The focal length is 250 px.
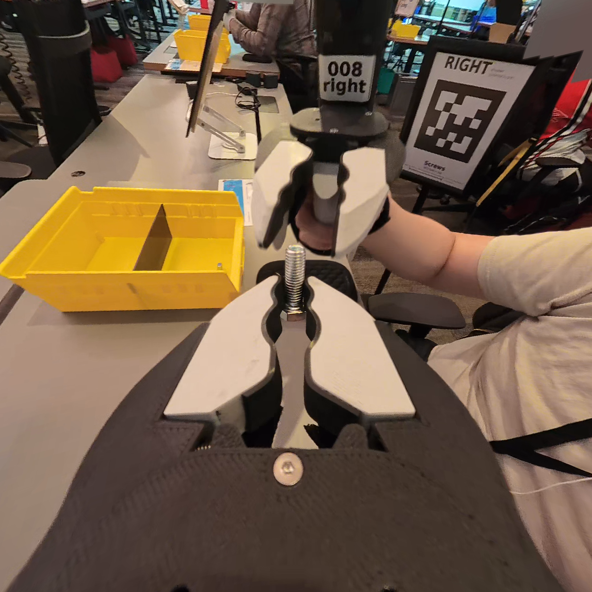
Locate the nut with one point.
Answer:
[219, 265]

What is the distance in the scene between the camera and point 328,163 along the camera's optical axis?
7.45 inches

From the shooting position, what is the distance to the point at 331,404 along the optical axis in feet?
0.221

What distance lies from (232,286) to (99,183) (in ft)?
2.026

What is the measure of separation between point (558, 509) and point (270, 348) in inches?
14.56

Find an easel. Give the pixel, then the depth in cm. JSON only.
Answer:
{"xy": [461, 118], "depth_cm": 60.7}

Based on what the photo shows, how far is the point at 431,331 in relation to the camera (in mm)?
1304

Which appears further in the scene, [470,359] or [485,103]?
[485,103]

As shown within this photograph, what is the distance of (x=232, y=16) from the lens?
5.208 feet

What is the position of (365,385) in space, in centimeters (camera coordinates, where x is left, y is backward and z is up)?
(-2.0, -7.1, -2.6)

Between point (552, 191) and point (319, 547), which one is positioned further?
point (552, 191)

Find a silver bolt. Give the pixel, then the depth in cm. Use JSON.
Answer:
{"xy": [294, 281], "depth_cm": 12.1}

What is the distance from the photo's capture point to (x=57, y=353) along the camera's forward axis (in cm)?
35.5

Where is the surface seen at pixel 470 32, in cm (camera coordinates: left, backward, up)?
(-273.6, -390.4, 413.7)

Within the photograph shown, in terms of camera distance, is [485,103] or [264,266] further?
[485,103]

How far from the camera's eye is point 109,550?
0.040 metres

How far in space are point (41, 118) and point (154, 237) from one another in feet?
8.515

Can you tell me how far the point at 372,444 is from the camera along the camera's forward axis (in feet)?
0.201

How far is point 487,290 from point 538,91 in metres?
1.452

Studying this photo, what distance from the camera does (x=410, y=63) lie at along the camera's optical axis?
11.580 feet

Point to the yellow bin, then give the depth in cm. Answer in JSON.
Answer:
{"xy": [128, 298], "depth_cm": 37.2}

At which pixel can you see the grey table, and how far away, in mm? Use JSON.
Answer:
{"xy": [64, 368], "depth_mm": 343}
